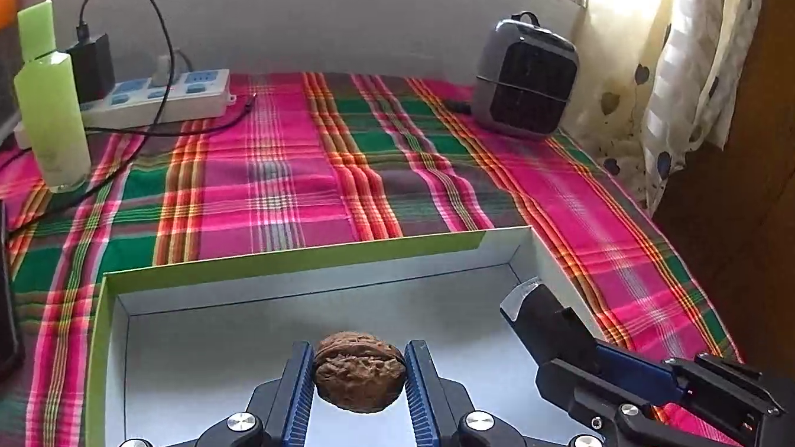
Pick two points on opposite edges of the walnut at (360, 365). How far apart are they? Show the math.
True span: about 2.5 cm
Opposite edges: (349, 411), (368, 334)
Apparent span = sqrt((368 - 349)^2 + (411 - 334)^2) = 79 px
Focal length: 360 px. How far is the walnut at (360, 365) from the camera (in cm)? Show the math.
Distance = focal length * true span / apparent span = 360 * 2.5 / 79 = 11.4 cm
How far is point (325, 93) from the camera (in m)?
0.377
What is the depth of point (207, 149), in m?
0.272
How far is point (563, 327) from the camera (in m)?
0.137
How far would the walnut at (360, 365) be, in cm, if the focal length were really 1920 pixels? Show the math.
Distance = focal length * true span / apparent span = 1920 * 2.5 / 79 = 60.8 cm
